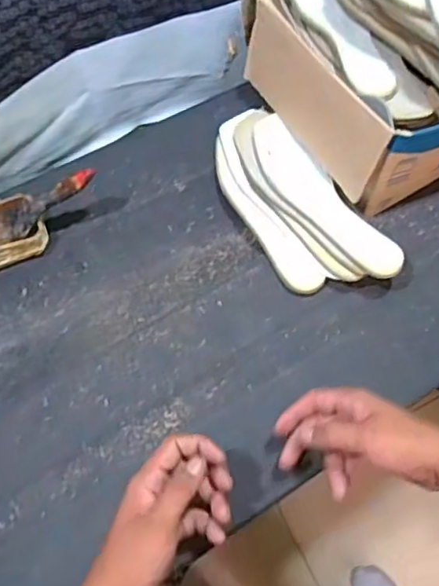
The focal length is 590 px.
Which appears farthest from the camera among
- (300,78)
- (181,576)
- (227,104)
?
(181,576)

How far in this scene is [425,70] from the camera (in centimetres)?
62.9

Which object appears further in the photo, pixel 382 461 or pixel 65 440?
pixel 65 440

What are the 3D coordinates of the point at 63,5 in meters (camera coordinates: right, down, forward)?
(-0.216, -0.399, 0.786)

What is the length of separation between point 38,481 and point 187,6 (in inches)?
27.64

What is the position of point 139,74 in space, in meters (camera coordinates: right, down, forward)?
(-0.137, -0.376, 0.981)

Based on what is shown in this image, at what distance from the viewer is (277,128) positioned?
70.2 cm

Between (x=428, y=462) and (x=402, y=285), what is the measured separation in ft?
0.820

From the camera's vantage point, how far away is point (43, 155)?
3.300 feet

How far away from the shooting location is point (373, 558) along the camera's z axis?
4.649 feet

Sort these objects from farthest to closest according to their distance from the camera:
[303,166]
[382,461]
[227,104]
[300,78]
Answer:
[227,104], [303,166], [300,78], [382,461]

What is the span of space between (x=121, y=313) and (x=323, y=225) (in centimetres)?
25.5

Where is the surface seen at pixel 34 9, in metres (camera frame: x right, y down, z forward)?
(-0.247, -0.382, 0.765)

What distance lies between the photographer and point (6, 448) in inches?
24.66

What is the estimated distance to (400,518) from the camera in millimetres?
1404

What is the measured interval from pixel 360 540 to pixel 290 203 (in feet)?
3.431

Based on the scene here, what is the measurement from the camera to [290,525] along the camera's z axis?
1.462m

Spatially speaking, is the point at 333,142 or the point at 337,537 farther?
the point at 337,537

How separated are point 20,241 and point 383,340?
423 millimetres

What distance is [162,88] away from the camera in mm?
1039

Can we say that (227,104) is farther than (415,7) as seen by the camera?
Yes

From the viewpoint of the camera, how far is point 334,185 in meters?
0.678
